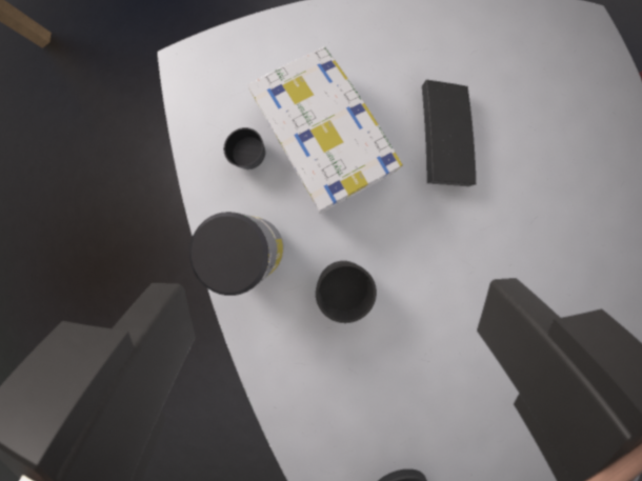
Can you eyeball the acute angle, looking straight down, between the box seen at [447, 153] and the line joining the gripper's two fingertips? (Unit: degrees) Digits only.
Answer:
88
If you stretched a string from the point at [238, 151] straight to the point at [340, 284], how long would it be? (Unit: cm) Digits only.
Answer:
20
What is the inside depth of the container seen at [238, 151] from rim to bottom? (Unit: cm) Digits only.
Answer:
3
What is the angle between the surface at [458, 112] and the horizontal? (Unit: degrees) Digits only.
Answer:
0
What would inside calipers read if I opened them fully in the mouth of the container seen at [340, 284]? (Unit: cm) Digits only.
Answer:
6
